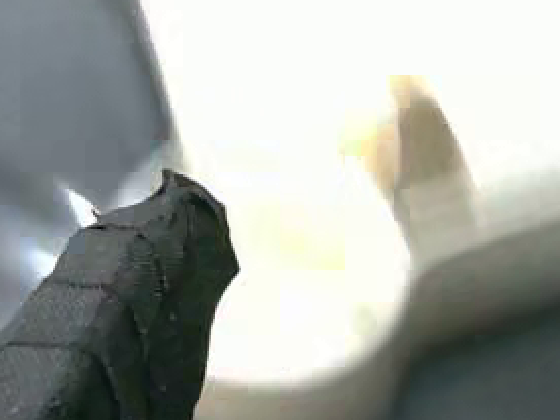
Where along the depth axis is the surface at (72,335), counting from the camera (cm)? Roughly 7.2 cm from the viewpoint.
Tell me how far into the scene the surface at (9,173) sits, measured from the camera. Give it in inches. I'd say 11.0 in.
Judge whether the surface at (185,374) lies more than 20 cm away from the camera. nope
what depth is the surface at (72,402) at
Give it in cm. It's about 6.9 cm away.
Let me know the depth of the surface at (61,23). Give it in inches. The surface at (61,23) sits about 13.3 in away.
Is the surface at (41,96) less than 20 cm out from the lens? nope
